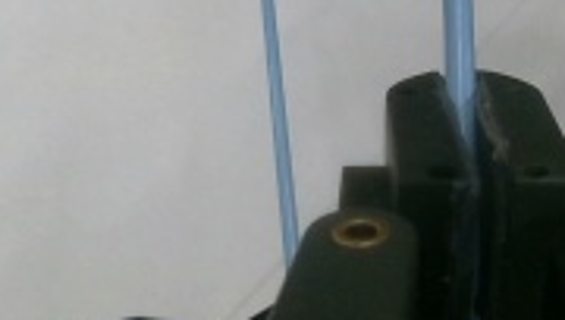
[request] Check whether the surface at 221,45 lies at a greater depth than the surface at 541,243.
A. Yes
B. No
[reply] A. Yes
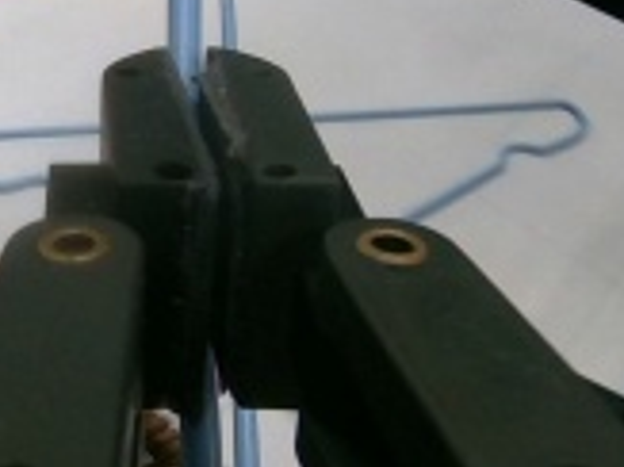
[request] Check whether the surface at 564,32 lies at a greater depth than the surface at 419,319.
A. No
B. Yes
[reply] B. Yes
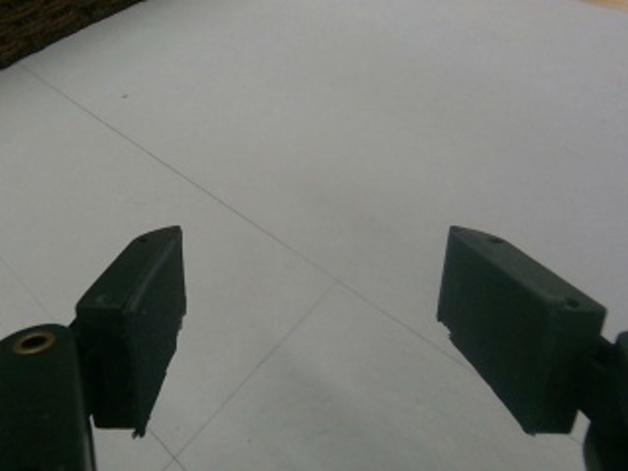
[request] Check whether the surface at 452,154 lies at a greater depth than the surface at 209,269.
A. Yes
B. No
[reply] A. Yes
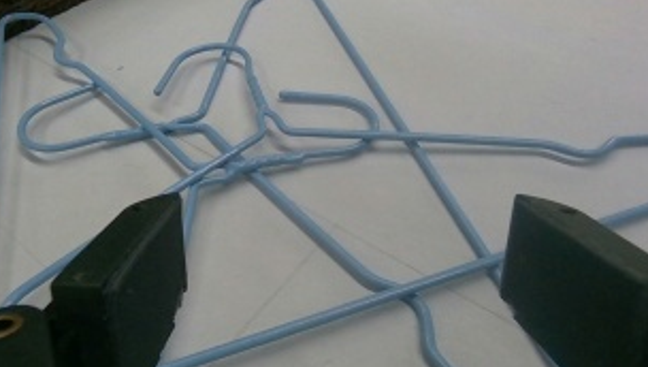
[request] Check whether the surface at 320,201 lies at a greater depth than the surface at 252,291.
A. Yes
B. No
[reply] A. Yes
